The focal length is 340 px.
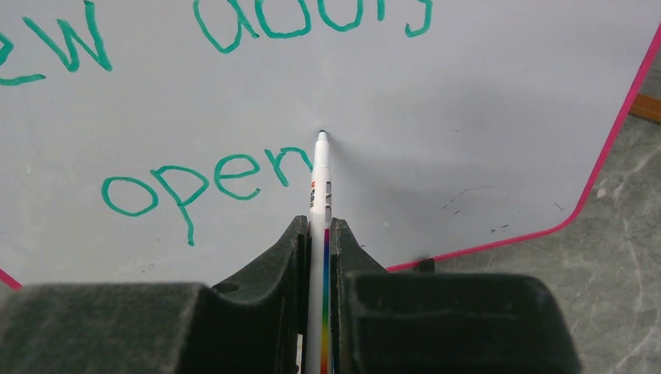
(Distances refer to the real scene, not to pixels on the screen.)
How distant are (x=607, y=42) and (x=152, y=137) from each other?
0.248 m

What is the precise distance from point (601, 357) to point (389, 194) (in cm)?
25.5

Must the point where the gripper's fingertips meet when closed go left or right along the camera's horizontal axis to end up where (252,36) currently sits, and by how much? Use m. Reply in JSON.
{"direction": "left", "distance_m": 0.033}

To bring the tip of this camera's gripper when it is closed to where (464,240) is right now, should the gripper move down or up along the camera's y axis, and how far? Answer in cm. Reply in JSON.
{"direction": "down", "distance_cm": 2.6}

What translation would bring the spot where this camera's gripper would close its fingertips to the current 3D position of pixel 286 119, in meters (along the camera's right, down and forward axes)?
(-0.022, -0.054, 0.034)

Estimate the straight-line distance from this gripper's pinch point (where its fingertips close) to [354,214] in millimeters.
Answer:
91

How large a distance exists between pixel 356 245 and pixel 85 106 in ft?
0.491

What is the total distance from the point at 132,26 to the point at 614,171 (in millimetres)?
416

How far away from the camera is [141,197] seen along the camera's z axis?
20.2 cm

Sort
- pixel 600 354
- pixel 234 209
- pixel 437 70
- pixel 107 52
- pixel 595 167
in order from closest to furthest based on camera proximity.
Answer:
pixel 107 52 < pixel 437 70 < pixel 234 209 < pixel 595 167 < pixel 600 354

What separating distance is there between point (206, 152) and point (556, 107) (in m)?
0.209

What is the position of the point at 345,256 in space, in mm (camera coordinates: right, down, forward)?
(3, 21, 101)

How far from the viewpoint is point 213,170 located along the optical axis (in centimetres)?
19.7

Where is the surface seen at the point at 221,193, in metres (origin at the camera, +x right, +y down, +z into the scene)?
(-0.071, 0.005, 0.209)

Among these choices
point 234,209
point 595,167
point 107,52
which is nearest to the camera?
point 107,52

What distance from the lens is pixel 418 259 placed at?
282 mm

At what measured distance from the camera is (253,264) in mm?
98

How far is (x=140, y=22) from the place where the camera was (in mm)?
142

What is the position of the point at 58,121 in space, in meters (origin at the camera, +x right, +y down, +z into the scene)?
(-0.138, -0.031, 0.165)

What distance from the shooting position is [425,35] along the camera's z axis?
16.4 centimetres

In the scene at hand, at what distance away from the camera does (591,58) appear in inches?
7.26

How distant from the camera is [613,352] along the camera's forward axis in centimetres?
29.8

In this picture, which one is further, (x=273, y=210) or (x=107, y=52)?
(x=273, y=210)

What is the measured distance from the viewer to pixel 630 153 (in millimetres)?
339

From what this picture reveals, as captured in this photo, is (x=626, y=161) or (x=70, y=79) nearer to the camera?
(x=70, y=79)

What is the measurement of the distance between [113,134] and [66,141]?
2.4 cm

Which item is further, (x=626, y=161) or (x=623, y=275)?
(x=626, y=161)
